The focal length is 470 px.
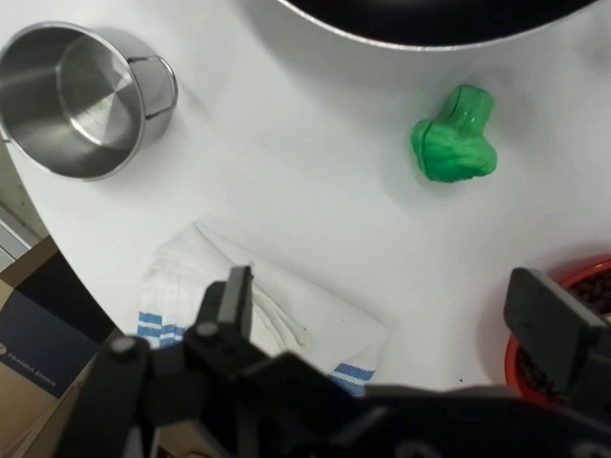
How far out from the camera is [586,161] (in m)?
0.327

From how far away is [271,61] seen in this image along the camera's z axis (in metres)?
0.321

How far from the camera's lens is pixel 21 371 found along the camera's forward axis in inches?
28.51

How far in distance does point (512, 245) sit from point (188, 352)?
0.308m

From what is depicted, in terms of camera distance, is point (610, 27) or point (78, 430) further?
point (610, 27)

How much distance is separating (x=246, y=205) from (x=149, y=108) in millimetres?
110

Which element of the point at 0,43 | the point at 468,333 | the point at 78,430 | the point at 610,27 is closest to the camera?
the point at 78,430

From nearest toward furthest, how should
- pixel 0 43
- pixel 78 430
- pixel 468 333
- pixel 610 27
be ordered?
pixel 78 430
pixel 610 27
pixel 0 43
pixel 468 333

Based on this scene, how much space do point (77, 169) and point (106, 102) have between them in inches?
2.54

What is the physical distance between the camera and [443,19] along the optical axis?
27.9 cm

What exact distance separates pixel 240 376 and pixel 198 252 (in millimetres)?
275

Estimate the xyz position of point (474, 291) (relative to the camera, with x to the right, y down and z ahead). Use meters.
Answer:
(0.134, 0.050, 0.376)

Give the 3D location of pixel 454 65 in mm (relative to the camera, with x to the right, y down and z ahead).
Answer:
(98, -108, 311)

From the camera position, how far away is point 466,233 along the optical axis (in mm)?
357

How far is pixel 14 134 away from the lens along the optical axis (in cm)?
29.1

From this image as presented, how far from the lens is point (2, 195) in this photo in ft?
3.953

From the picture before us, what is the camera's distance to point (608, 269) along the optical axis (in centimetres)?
33.0

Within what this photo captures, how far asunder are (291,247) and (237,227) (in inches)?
1.85

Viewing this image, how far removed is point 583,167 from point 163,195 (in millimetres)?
308

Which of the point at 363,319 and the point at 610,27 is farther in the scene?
the point at 363,319

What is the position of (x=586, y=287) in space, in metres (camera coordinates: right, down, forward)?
(0.201, 0.042, 0.342)

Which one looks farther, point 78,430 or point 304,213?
point 304,213

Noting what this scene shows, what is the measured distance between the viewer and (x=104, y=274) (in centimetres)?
40.7
